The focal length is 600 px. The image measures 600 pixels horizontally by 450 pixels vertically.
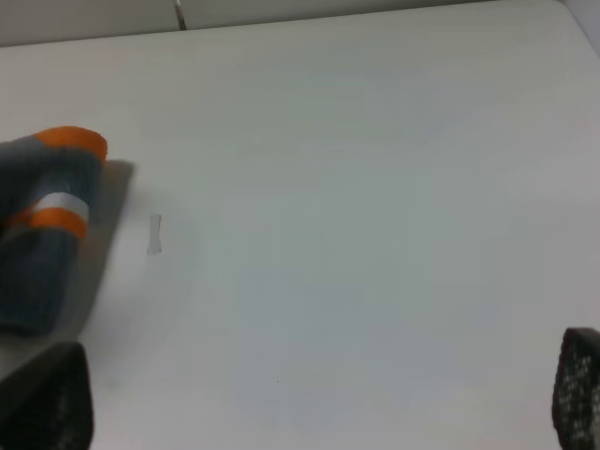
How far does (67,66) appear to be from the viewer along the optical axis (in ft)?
2.082

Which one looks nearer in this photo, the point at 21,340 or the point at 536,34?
the point at 21,340

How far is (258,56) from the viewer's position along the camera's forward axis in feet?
2.044

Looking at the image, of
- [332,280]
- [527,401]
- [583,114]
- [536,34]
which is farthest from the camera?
[536,34]

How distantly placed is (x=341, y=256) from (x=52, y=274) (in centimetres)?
20.4

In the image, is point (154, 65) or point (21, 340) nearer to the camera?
point (21, 340)

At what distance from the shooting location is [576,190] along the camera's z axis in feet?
1.547

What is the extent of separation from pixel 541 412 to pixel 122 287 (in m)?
0.292

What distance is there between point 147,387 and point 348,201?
0.205 meters

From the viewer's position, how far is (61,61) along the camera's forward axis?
64.2 centimetres

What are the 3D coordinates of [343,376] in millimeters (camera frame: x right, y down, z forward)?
(27, 96, 383)

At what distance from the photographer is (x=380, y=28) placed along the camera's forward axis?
2.100 feet

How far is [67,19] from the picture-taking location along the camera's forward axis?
0.656m

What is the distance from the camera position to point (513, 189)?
0.477 metres

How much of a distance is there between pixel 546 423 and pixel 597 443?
277 millimetres

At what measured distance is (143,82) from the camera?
60.8 centimetres

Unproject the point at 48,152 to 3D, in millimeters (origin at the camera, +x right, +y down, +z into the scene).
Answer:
(-196, -56, 475)

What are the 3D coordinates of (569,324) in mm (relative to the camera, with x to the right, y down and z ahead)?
(175, 65, 397)

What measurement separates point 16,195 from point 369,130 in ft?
0.955

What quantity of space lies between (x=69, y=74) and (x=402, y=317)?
433mm

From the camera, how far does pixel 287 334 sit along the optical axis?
406 mm

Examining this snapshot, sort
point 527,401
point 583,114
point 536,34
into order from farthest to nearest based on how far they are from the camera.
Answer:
1. point 536,34
2. point 583,114
3. point 527,401

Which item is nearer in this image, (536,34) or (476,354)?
(476,354)
